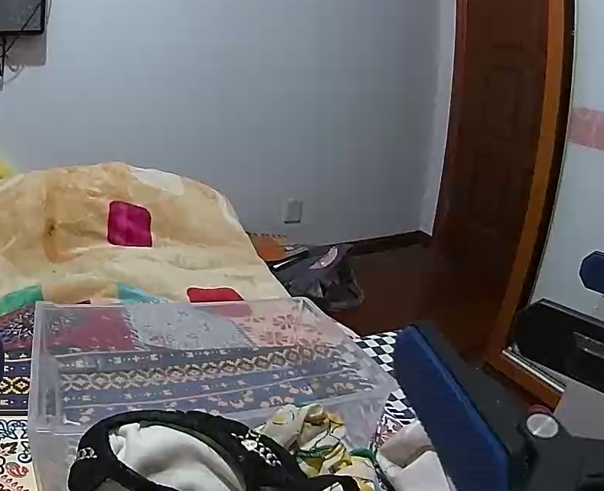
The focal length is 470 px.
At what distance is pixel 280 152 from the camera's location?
1933mm

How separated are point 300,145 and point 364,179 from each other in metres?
0.423

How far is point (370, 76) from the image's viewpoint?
2.060m

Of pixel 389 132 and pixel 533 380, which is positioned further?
pixel 389 132

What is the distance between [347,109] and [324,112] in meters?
0.129

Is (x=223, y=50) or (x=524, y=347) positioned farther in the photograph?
(x=223, y=50)

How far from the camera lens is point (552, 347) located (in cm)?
12.9

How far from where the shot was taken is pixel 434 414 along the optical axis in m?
0.098

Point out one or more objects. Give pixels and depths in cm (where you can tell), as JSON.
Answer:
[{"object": "black lace strap", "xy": [261, 455]}, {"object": "clear plastic bin", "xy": [200, 363]}, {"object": "bed", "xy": [16, 470], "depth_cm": 26.3}]

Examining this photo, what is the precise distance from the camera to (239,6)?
1607mm

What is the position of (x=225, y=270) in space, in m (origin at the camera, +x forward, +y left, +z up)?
(0.842, 0.137, -0.046)

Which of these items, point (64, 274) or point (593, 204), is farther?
point (593, 204)

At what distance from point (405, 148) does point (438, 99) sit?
0.337m

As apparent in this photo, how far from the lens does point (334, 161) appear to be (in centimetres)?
210.2

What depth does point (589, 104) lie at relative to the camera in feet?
3.671

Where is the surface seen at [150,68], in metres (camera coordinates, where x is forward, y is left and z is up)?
(1.513, 0.522, 0.624)

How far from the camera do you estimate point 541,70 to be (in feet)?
5.850

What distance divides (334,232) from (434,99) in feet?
2.913
